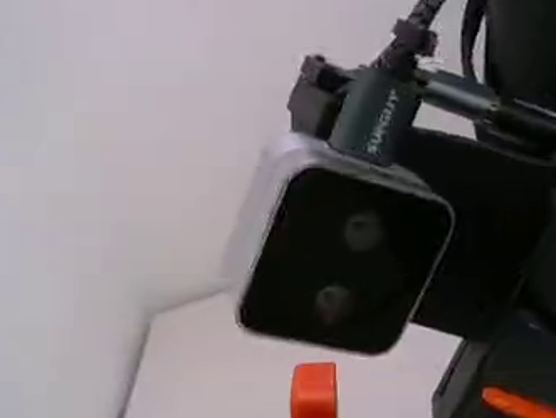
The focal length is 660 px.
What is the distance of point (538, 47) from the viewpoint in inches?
8.03

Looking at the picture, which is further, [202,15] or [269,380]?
[202,15]

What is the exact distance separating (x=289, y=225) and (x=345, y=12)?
0.81 m

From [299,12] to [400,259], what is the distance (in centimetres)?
79.8

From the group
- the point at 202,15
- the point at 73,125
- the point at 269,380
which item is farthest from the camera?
the point at 73,125

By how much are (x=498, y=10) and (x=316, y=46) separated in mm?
717

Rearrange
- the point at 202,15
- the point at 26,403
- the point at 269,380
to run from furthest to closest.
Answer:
the point at 202,15, the point at 269,380, the point at 26,403

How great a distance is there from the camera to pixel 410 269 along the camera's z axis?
14.7 cm

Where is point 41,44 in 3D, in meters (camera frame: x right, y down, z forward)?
(-0.317, -0.221, 0.912)

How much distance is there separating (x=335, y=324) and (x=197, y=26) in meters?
0.81

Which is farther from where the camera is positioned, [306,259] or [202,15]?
[202,15]

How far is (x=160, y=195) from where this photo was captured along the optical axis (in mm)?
998

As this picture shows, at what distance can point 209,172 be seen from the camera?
98.4 centimetres

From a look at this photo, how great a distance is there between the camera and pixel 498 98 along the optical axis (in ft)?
0.61

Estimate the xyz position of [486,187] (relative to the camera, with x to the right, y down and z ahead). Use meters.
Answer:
(0.051, -0.005, 0.156)

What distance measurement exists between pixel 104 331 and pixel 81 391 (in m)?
0.12

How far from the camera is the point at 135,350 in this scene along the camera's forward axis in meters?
0.98

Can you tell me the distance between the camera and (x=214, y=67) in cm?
92.4

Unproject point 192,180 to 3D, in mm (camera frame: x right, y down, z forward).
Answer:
(-125, -42, 990)

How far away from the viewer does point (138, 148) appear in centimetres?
96.9

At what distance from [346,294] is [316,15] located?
802mm

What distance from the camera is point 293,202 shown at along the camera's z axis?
136 millimetres

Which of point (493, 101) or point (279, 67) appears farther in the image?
point (279, 67)
